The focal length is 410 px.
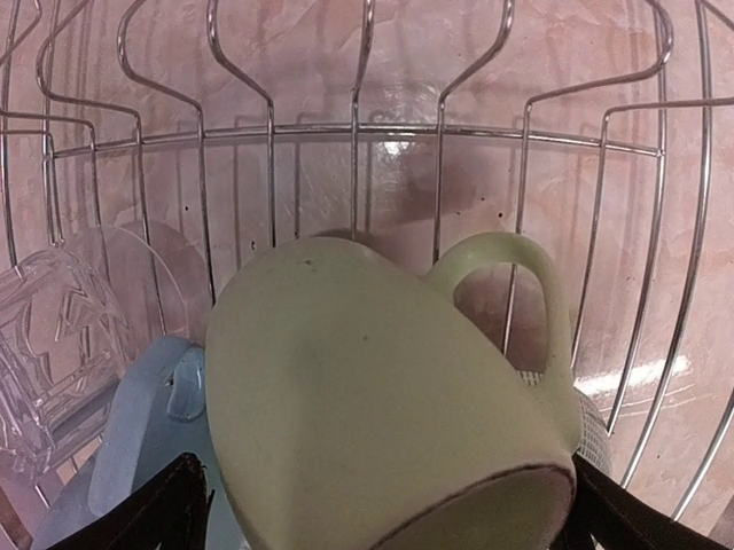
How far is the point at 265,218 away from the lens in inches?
6.90

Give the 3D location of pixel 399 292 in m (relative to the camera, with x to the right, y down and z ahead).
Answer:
(0.007, 0.004, 0.093)

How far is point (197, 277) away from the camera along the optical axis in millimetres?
187

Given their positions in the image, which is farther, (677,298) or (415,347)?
(677,298)

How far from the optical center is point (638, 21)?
12.9 centimetres

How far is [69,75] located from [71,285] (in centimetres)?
14.7

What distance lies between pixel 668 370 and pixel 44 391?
0.269 metres

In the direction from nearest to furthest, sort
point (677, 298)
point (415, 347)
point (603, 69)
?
point (415, 347)
point (603, 69)
point (677, 298)

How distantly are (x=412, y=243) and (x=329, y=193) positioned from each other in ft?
0.134

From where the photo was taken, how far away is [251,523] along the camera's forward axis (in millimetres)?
63

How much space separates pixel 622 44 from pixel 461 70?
3.04 inches

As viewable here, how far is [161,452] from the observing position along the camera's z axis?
127mm

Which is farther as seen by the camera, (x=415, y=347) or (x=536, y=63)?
(x=536, y=63)

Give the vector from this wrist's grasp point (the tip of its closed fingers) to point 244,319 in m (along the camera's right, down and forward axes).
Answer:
(-0.033, -0.039, 0.008)

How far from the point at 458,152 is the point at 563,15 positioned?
81 millimetres

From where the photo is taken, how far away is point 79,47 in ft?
0.535

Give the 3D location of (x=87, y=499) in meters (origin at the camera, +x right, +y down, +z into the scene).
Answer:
(-0.092, 0.073, 0.096)

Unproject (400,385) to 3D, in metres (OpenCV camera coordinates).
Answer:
(0.006, 0.019, 0.068)

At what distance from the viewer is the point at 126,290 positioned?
0.196 m

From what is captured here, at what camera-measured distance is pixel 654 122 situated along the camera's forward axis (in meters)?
0.141

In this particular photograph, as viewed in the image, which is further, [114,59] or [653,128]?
[114,59]

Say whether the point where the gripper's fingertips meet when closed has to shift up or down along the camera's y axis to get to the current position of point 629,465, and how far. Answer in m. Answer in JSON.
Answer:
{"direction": "down", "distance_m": 0.062}

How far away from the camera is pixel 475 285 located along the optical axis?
0.171 m

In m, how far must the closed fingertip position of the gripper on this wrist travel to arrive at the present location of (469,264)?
0.077

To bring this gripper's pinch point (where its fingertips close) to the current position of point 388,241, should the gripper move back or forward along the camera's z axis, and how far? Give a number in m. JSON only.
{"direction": "forward", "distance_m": 0.077}

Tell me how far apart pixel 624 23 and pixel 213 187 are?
0.203 meters

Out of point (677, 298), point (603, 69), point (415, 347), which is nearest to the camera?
point (415, 347)
